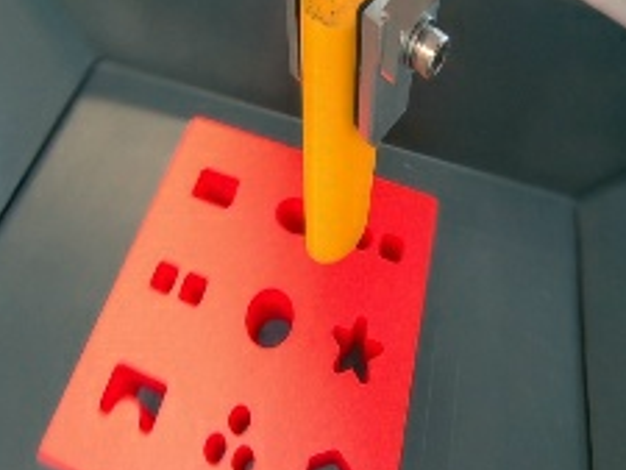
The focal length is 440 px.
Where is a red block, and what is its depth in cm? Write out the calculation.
Pixel: (229, 376)
Opposite edges: (111, 295), (408, 398)
Size in pixels = √((408 - 111)² + (398 - 295)²) = 314 px
True size ≈ 22.6 cm
Depth = focal length × true size / size in pixels = 440 × 22.6 / 314 = 31.7 cm
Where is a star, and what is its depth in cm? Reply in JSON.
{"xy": [357, 351], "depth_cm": 34.0}
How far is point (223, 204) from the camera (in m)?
0.401
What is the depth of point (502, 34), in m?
0.365
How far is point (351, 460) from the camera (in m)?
0.281
